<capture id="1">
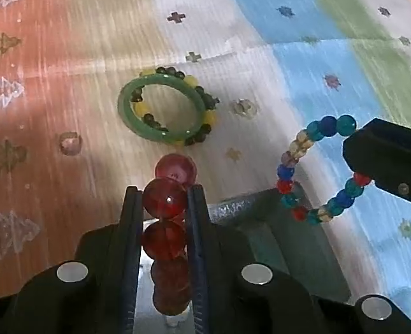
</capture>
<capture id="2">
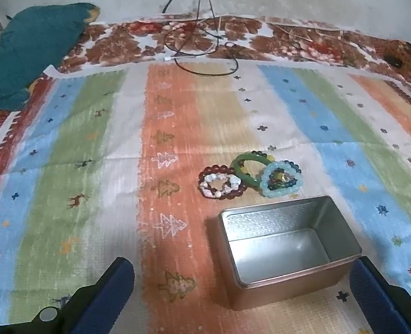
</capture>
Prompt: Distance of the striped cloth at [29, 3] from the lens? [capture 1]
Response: 37.0 cm

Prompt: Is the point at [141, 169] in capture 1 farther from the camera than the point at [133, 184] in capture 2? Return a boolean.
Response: False

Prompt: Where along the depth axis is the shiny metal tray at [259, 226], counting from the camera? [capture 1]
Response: 29.4 cm

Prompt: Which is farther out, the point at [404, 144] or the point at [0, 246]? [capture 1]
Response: The point at [0, 246]

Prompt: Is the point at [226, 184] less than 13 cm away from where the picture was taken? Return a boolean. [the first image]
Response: False

